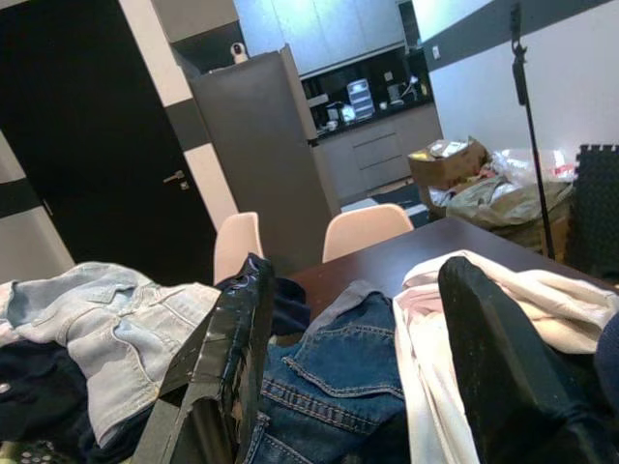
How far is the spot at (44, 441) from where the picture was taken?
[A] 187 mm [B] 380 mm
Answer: B
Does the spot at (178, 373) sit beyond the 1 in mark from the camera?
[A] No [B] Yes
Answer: B
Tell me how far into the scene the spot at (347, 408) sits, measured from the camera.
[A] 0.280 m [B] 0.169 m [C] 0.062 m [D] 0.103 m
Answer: A
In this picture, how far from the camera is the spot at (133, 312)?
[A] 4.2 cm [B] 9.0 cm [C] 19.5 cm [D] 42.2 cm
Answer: D
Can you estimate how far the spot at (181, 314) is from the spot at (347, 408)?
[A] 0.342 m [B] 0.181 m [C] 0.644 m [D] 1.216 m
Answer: B
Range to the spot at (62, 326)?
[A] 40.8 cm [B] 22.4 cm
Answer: A
